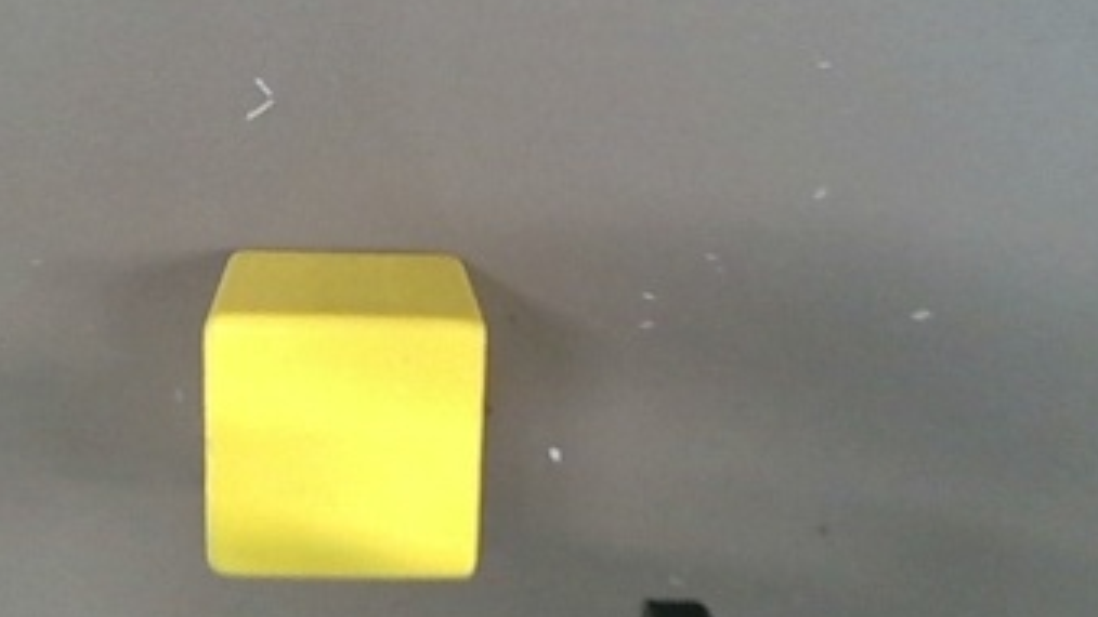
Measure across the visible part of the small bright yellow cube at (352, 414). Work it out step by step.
Real size ≈ 4.8 cm
Endpoints: (206, 414), (482, 414)
Size in pixels = 482 - 206 = 276 px
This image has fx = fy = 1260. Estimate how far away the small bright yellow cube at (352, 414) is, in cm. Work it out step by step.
Distance = focal length × real size / size in pixels = 1260 × 4.8 / 276 = 21.9 cm
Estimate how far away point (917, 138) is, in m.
0.261
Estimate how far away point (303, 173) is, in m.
0.265
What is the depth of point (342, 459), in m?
0.223
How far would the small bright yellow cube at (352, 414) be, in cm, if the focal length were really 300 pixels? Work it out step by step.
Distance = focal length × real size / size in pixels = 300 × 4.8 / 276 = 5.2 cm
